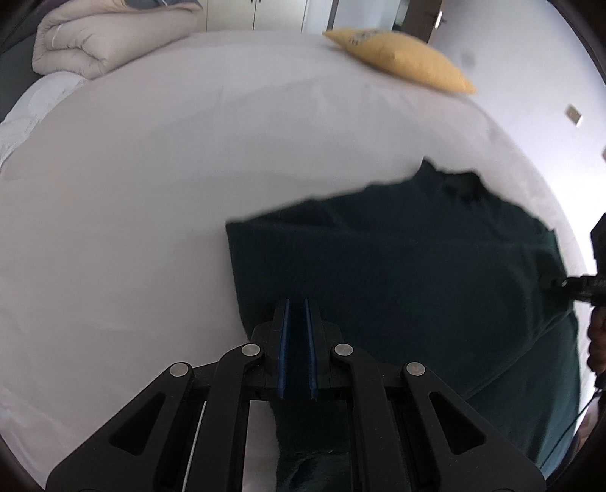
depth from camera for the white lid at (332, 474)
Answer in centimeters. This image doesn't seem to have a white lid in it.
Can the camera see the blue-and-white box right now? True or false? false
Please report the distance between the lens and the dark green knit sweater at (416, 273). Answer in centimeters. I'd estimate 14.5 cm.
